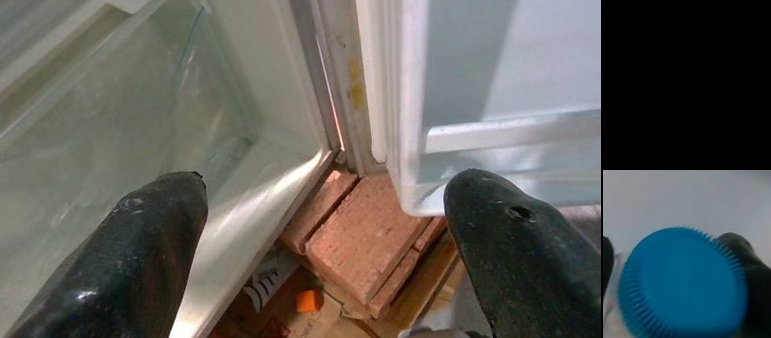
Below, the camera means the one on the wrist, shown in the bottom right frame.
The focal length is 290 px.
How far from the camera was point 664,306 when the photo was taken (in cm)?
6.6

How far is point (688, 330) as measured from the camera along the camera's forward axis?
66mm

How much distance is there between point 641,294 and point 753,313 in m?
0.026

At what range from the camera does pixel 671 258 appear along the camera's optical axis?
69 mm

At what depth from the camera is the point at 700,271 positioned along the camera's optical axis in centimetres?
7.0

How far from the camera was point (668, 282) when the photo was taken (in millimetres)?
68

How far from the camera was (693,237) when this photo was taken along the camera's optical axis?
72 mm

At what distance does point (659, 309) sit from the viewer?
0.066m

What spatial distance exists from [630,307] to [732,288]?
2.4 cm

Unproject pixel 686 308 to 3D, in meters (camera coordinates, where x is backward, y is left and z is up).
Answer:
(-0.067, 0.000, -0.012)

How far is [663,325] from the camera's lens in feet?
0.214

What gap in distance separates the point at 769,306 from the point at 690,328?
1.9 cm

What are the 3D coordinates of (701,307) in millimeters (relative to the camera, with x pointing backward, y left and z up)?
(-68, -3, -12)

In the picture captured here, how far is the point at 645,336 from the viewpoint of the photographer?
67 millimetres

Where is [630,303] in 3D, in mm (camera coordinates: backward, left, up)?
(-67, 13, -12)
